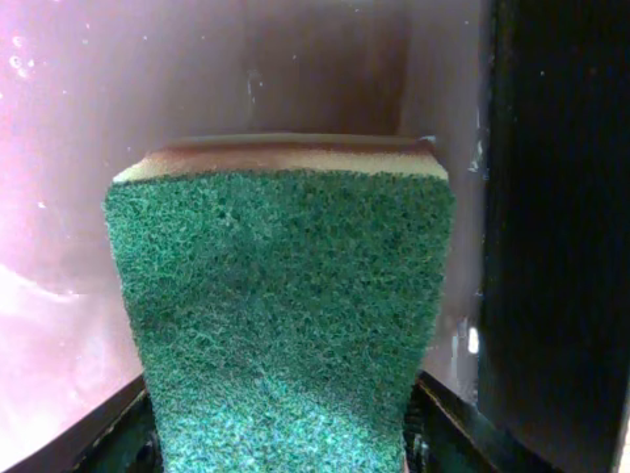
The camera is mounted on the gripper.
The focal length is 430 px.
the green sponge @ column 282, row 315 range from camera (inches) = 2.8
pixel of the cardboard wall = no cardboard wall visible
